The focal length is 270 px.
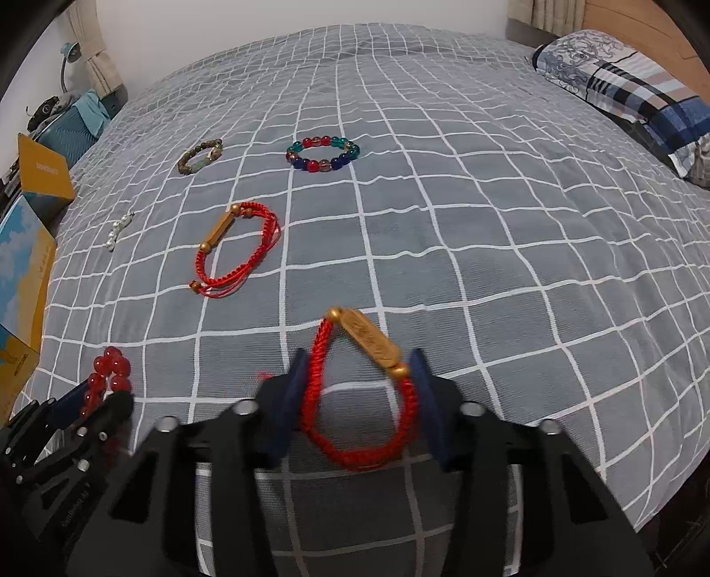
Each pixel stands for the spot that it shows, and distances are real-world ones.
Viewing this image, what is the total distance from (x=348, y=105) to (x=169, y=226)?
0.25m

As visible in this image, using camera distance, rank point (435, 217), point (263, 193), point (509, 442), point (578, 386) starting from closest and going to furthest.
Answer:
1. point (509, 442)
2. point (578, 386)
3. point (435, 217)
4. point (263, 193)

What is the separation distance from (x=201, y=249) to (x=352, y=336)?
120 mm

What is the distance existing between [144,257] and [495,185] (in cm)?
28.9

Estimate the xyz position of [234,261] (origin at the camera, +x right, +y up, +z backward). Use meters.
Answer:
(-0.080, 0.018, -0.159)

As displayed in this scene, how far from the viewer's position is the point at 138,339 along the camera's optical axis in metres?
0.13

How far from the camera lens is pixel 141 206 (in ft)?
0.69

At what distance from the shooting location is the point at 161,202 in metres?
0.20

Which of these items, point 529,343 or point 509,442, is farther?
point 529,343

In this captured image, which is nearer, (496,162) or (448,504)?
(448,504)

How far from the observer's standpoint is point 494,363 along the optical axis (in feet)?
0.38

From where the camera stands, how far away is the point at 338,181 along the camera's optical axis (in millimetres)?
194

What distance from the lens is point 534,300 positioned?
13.2 cm

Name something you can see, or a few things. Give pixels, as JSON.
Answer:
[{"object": "red cord bracelet", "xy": [360, 391]}]

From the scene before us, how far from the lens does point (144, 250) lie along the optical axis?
0.569ft

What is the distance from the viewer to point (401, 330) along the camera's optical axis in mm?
128

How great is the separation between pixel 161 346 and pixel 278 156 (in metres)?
0.19

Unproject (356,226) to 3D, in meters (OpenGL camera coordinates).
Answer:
(-0.003, 0.039, -0.168)
